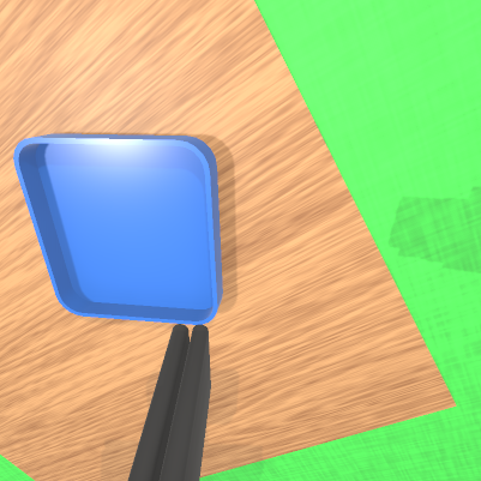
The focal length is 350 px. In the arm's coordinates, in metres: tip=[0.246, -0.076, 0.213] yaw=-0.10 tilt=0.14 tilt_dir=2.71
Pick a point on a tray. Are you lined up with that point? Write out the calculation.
Tray: at (126, 223)
Spot straight below the gripper: (250, 216)
Gap right in the picture ≈ -0.068 m
Gap up in the picture ≈ -0.009 m
Picture right, in the arm's axes = (cos(yaw), sin(yaw)) = (cos(-0.10), sin(-0.10)) = (0.995, -0.100)
Picture up, in the arm's axes = (-sin(yaw), cos(yaw)) = (0.100, 0.995)
Move = gap right * picture right + gap up * picture up = -0.068 * (0.995, -0.100) + (-0.009) * (0.100, 0.995) = (-0.069, -0.002) m
New position = tip + move = (0.246, -0.076) + (-0.069, -0.002) = (0.177, -0.078) m
Distance to move = sqrt((-0.069)^2 + (-0.002)^2) = 0.069 m
Lined up (within 0.02 m)? 0.069 >= 0.02, so no
